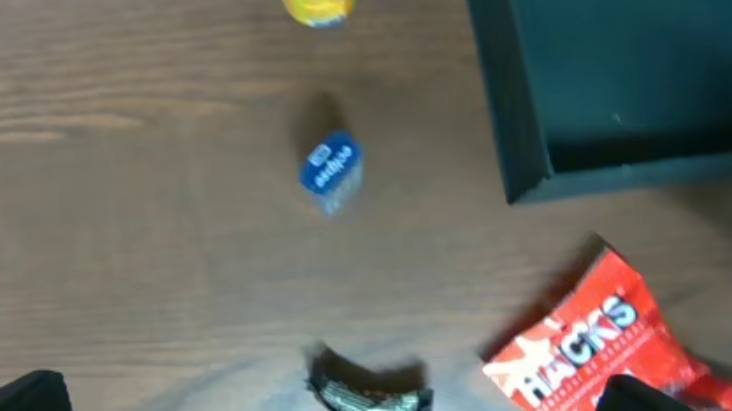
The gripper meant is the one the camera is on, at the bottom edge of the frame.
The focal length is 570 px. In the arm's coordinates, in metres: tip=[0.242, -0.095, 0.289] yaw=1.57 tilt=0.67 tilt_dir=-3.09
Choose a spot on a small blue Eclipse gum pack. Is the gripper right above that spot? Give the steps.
Small blue Eclipse gum pack: at (329, 176)
Spot straight below the gripper: (341, 343)
Gap right in the picture ≈ -0.007 m
Gap up in the picture ≈ 0.097 m
Picture right, in the arm's axes = (cos(yaw), sin(yaw)) = (cos(1.57), sin(1.57)) = (0.001, 1.000)
Picture up, in the arm's axes = (-sin(yaw), cos(yaw)) = (-1.000, 0.001)
Move = gap right × picture right + gap up × picture up = -0.007 × (0.001, 1.000) + 0.097 × (-1.000, 0.001) = (-0.097, -0.007) m
New position = tip + move = (0.242, -0.095) + (-0.097, -0.007) = (0.145, -0.102) m
Distance to move = √((-0.097)² + (-0.007)²) = 0.097 m
Lined up (within 0.02 m)? 0.097 ≥ 0.02, so no
